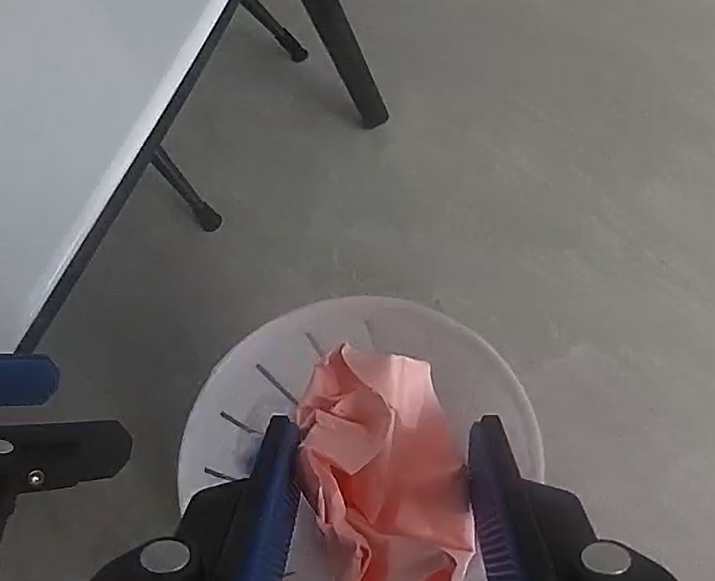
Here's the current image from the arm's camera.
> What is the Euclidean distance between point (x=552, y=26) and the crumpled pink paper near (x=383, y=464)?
125.7 cm
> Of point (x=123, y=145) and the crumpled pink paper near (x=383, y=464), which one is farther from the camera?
point (x=123, y=145)
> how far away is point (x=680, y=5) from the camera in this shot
113.5 cm
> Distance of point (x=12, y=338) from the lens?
24.9 cm
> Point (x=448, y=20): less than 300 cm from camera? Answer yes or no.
yes
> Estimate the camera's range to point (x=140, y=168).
28.4 cm
